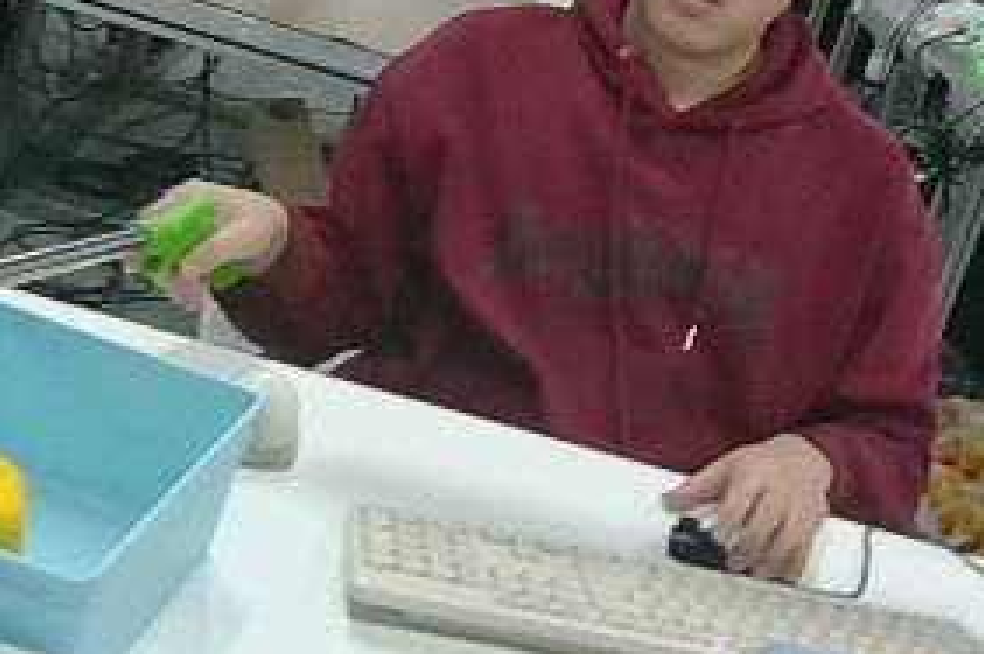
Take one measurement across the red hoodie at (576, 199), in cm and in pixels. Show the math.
Real span ~ 54.8 cm
Edges: (345, 137), (933, 297)
Apparent span = sqrt((933 - 345)**2 + (297 - 137)**2) = 609 px
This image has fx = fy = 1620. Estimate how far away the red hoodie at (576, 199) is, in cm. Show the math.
Distance = focal length * real span / apparent span = 1620 * 54.8 / 609 = 145.8 cm
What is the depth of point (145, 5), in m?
2.22
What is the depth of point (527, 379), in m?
1.40
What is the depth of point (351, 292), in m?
1.40
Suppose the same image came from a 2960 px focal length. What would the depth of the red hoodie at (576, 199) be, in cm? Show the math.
Distance = focal length * real span / apparent span = 2960 * 54.8 / 609 = 266.4 cm
